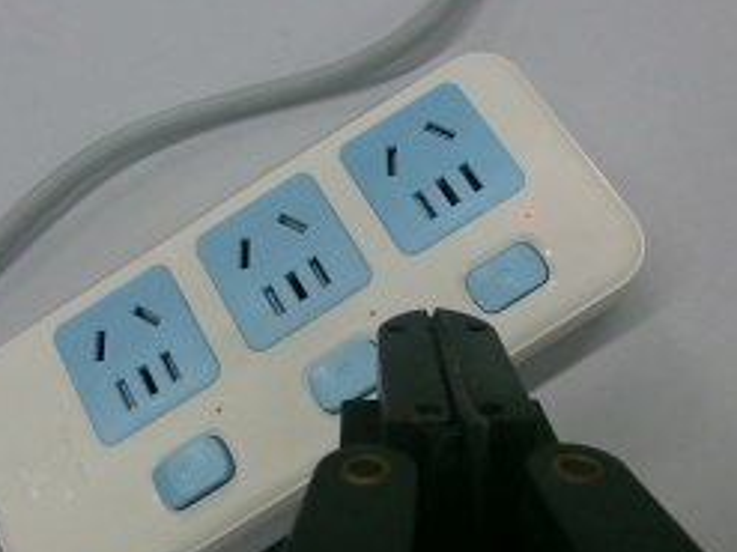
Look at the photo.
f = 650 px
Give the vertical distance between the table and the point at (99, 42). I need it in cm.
0

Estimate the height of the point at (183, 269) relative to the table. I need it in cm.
3

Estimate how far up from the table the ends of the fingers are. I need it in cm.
6

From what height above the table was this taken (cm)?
17

